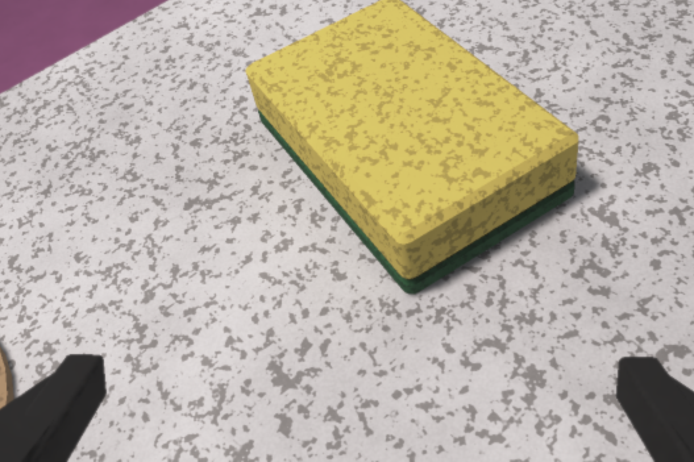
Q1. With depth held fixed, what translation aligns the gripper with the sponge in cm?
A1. right by 1.5 cm, up by 2.0 cm

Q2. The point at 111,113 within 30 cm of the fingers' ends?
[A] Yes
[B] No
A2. A

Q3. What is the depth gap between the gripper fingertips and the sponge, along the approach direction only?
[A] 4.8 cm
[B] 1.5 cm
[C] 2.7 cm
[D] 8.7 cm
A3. D

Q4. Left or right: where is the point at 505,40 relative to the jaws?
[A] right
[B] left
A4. A

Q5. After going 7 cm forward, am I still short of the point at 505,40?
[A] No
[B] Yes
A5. B

